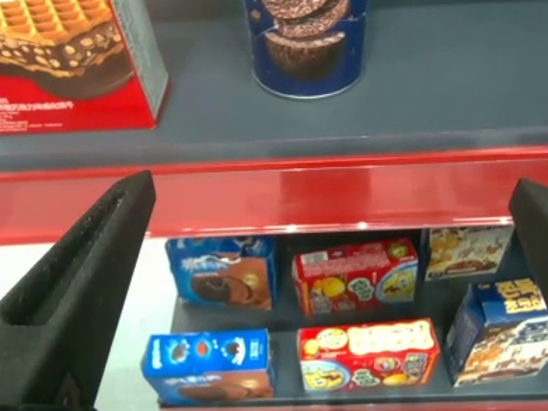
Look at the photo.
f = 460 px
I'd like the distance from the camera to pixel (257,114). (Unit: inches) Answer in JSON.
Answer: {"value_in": 10.2}
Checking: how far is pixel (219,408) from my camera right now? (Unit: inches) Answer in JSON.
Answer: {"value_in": 20.6}
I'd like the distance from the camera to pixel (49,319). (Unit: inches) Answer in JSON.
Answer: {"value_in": 3.2}
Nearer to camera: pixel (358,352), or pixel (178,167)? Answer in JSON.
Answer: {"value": "pixel (178,167)"}
